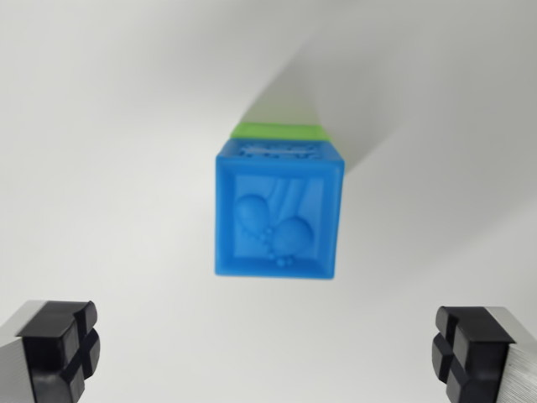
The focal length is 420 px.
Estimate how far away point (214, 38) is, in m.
0.26
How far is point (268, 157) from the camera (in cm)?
18.2
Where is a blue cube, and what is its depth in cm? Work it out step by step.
Pixel: (278, 186)
Edge pixels: (216, 206), (339, 210)
Span in the image = √((339 − 216)² + (210 − 206)²) = 123 px
True span ≈ 5.2 cm
Distance = focal length × true span ÷ span in the image = 420 × 5.2 ÷ 123 = 17.8 cm
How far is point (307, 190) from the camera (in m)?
0.18
